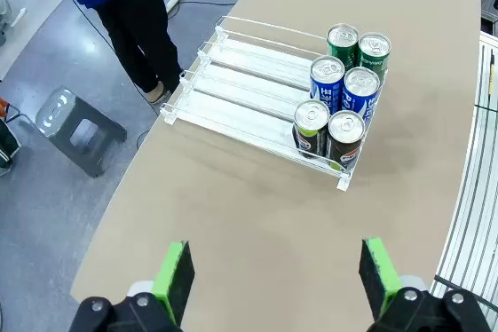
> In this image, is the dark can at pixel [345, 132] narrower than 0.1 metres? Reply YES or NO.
YES.
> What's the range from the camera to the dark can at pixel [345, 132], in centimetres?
43
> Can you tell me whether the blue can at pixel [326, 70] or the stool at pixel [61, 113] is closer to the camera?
blue can
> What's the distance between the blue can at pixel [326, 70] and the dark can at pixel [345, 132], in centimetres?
10
